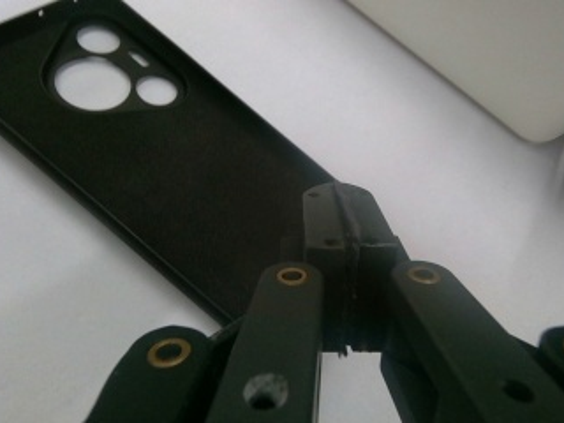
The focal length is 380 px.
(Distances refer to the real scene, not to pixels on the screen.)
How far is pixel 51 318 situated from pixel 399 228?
14.1 cm

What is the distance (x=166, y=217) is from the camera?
14.4 cm

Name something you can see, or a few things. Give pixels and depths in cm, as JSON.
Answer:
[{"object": "case", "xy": [122, 148], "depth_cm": 15.2}]

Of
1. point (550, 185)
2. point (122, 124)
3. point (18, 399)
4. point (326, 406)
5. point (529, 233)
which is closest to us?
point (18, 399)

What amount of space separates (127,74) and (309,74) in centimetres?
9.2

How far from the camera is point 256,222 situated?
153mm

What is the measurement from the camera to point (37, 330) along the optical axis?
0.387 feet

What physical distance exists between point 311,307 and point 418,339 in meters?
0.018

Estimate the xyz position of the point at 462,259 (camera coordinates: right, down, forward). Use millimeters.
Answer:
(87, 23, 182)

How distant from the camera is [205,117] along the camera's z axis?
0.559 ft

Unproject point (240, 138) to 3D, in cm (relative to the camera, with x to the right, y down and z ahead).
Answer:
(-1.8, -3.2, 17.0)

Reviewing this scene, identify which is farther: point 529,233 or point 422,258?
point 529,233

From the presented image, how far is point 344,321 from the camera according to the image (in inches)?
3.17

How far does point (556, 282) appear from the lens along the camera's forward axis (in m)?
0.194

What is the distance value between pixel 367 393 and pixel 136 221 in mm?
105

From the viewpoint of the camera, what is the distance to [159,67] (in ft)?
0.583

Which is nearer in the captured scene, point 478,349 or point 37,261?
point 478,349

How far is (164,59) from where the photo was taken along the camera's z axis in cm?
17.8
